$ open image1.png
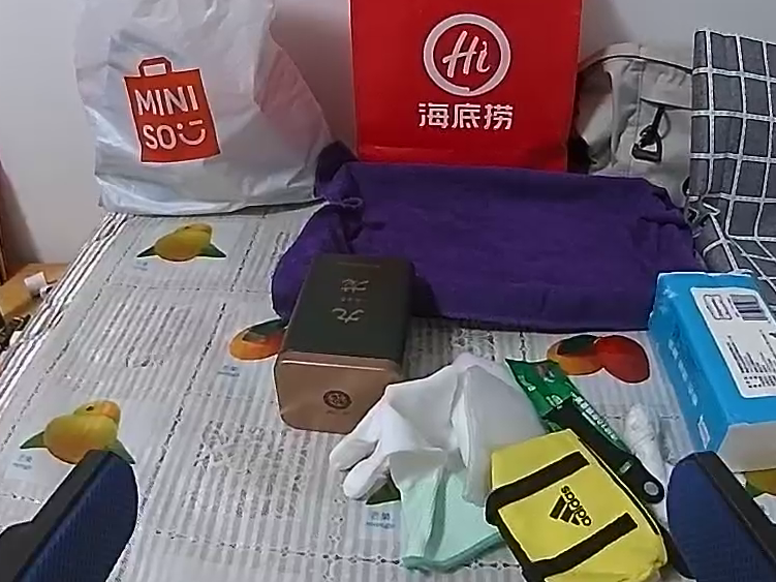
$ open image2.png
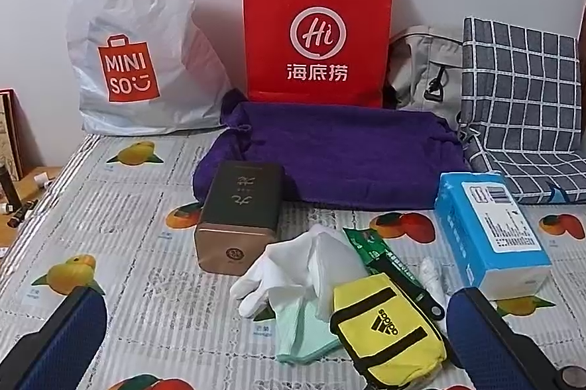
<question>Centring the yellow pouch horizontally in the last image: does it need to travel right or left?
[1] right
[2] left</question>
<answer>2</answer>
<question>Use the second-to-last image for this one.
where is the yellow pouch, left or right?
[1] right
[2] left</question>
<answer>1</answer>
